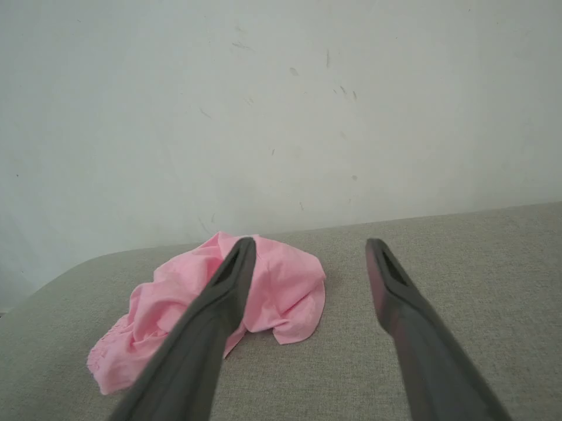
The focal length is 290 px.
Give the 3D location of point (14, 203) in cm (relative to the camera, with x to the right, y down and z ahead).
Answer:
(-79.3, -2.2, 91.7)

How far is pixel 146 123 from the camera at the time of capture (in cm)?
65.2

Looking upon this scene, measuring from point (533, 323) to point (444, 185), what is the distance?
353mm

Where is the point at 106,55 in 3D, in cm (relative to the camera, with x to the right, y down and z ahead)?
(-35.1, -31.3, 60.7)

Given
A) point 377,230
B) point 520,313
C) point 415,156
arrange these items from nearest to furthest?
1. point 520,313
2. point 377,230
3. point 415,156

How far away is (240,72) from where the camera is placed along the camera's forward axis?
53.9cm

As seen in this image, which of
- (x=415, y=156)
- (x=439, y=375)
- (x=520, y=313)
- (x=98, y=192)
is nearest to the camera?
(x=439, y=375)

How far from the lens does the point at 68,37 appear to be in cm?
61.4

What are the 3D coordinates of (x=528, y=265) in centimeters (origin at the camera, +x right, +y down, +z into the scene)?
(25.7, 5.8, 27.1)

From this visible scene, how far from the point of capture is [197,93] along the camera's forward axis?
1.915ft

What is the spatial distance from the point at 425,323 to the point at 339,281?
10.53 inches

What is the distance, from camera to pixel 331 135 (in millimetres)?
541

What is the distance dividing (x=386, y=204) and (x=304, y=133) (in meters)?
0.22

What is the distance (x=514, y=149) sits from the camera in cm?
45.6

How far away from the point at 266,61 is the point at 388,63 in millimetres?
211

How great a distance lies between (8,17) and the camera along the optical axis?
636mm

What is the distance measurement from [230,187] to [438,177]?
43.5cm

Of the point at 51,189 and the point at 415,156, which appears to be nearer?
the point at 415,156

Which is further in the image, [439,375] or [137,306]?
[137,306]

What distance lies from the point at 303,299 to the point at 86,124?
681 mm

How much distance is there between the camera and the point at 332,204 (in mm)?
609

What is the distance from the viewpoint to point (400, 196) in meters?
0.56

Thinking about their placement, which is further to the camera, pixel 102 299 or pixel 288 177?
pixel 288 177
